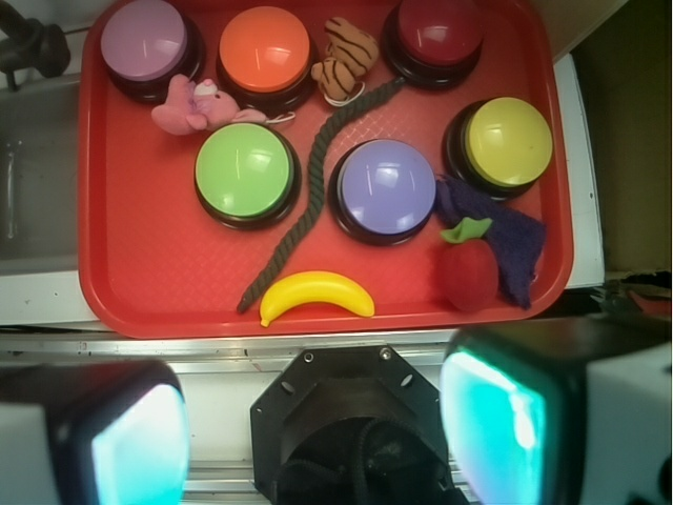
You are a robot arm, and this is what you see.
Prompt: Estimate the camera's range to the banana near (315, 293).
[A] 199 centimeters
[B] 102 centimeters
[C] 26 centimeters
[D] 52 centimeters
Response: C

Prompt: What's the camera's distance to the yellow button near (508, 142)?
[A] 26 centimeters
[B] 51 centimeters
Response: A

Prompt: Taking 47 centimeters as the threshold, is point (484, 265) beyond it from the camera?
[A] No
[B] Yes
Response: A

